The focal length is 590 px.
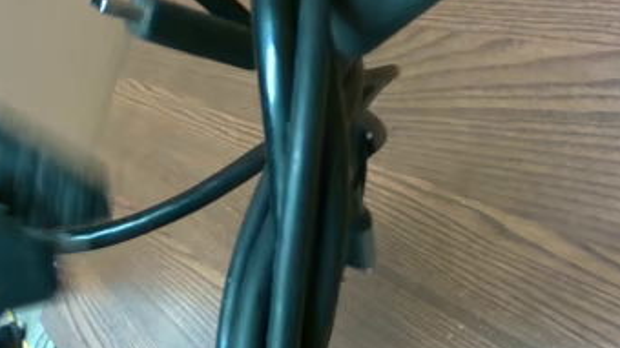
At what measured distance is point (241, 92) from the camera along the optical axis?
0.672m

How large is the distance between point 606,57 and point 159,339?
1.755ft

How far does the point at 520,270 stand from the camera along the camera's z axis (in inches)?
15.49

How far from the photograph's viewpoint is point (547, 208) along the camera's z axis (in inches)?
15.40

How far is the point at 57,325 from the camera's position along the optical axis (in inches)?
34.96

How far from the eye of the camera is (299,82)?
0.072 m

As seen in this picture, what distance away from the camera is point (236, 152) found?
655 millimetres

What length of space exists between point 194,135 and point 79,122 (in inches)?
11.76

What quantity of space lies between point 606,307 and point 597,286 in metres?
0.012

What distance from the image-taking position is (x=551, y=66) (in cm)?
41.4

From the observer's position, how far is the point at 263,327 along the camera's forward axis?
7.0cm

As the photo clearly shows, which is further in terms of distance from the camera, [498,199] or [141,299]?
[141,299]

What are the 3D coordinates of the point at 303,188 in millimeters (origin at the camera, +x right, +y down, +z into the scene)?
(-1, 2, 70)

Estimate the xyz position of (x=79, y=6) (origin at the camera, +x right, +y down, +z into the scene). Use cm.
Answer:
(-34.6, -25.1, 87.3)

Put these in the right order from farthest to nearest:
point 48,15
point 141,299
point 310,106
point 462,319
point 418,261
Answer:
point 48,15 > point 141,299 > point 418,261 > point 462,319 > point 310,106

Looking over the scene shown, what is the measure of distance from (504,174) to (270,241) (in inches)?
14.69

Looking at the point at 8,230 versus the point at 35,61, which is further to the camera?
the point at 35,61

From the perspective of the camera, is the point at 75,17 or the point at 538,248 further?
the point at 75,17

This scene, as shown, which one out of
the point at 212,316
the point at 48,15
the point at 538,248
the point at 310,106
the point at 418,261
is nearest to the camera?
the point at 310,106

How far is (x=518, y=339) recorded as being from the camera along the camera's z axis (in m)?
0.383

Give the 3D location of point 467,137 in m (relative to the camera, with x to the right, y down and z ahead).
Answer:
(0.115, -0.026, 0.447)

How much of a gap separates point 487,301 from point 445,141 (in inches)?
4.94

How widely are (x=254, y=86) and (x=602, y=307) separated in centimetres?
42.1
